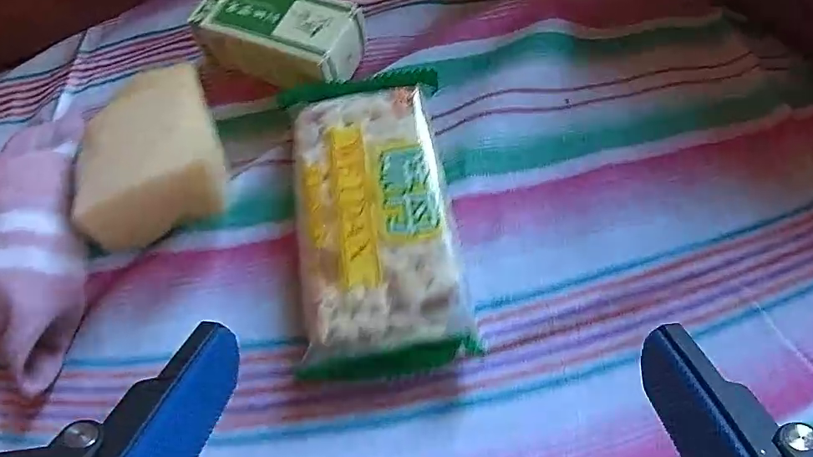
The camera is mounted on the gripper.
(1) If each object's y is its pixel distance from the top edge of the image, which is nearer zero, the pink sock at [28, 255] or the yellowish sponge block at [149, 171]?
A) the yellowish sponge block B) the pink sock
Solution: A
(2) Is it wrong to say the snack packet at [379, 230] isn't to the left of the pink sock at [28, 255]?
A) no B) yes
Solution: A
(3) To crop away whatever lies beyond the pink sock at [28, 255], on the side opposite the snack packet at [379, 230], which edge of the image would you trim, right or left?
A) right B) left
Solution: B
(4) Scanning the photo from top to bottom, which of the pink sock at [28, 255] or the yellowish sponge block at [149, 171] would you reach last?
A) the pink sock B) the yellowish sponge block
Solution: A
